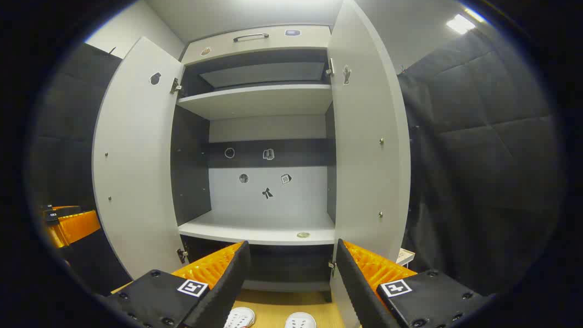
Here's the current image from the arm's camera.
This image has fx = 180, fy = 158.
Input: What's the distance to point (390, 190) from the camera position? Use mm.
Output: Roughly 164 mm from the viewpoint.
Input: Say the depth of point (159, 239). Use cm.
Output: 33 cm.
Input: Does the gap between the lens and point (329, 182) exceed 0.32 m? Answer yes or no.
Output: yes
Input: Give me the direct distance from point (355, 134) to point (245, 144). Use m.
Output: Just about 0.50 m.
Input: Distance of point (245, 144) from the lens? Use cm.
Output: It's about 68 cm away.
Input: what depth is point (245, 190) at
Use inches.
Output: It's roughly 27 in from the lens.
